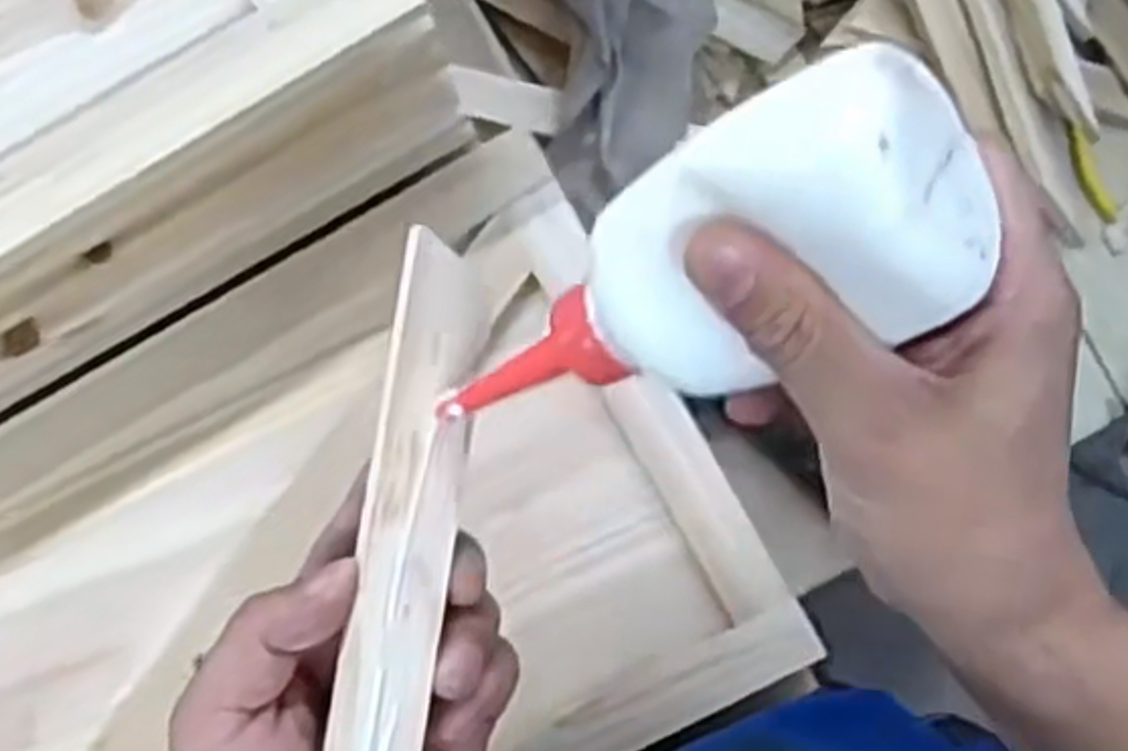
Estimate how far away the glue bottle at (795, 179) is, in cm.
32.5
